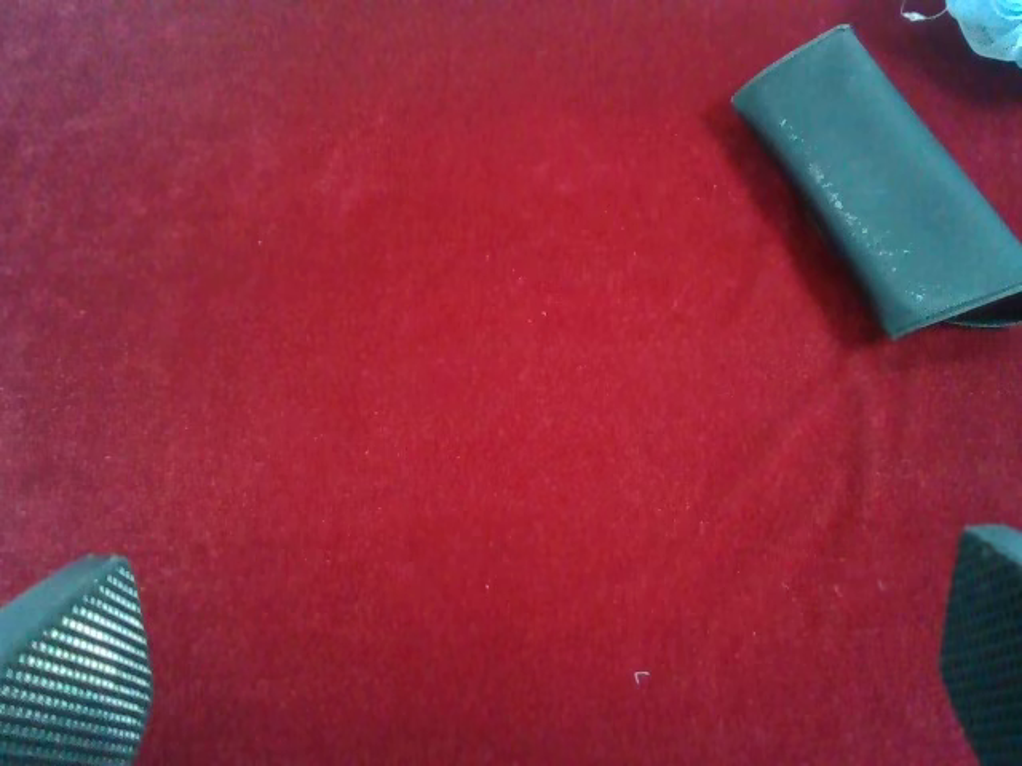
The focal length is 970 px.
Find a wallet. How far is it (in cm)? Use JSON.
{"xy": [934, 256], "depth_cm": 41.9}
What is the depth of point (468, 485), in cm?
39.8
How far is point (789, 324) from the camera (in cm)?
44.2
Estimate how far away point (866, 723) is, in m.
0.35
